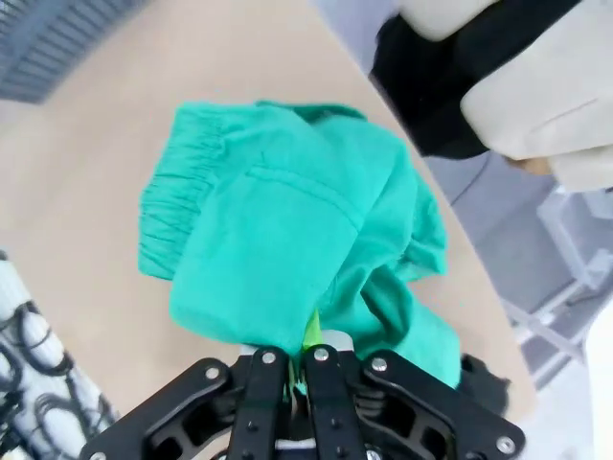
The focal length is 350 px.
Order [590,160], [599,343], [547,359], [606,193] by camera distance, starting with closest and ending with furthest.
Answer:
[590,160], [599,343], [606,193], [547,359]

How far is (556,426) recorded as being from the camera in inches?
46.88

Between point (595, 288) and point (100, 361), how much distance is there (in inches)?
83.80

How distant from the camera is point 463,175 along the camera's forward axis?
4.395 ft

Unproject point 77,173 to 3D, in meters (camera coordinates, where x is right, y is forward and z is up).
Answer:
(-0.320, 0.411, 0.090)

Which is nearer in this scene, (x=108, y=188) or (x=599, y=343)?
(x=108, y=188)

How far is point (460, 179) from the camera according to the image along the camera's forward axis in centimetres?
134.1

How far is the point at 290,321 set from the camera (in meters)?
0.128

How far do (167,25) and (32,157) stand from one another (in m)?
0.279

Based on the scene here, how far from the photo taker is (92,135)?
40.3 cm

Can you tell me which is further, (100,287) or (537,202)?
(537,202)

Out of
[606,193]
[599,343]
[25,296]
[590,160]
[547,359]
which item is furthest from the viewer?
[547,359]

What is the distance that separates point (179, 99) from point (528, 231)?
155.7 cm

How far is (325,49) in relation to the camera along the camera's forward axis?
0.397 m

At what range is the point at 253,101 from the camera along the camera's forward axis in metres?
0.405

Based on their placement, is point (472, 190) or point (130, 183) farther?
point (472, 190)

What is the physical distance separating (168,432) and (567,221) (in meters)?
1.788

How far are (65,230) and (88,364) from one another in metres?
0.214

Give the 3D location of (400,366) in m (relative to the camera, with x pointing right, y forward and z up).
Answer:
(0.029, 0.102, -0.040)

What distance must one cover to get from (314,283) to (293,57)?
1.184ft

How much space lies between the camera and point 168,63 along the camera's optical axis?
1.287 feet

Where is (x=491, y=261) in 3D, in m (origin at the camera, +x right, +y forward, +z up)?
(0.818, 1.409, -0.098)

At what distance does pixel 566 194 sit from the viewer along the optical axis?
49.16 inches
